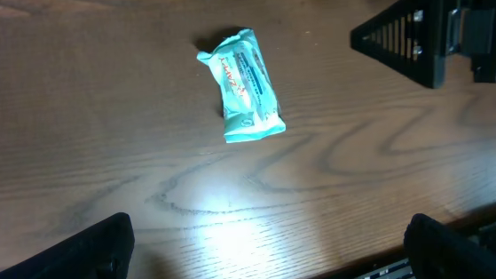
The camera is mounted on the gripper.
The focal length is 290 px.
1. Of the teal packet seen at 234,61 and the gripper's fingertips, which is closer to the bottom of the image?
The gripper's fingertips are closer to the bottom edge than the teal packet seen at 234,61.
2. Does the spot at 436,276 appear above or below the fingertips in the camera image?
In the camera image, the spot at 436,276 is below the fingertips.
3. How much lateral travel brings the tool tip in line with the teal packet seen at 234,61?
From here, 1.3 inches to the left.
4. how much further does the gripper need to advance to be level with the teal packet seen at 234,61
About 9.0 inches along the axis.
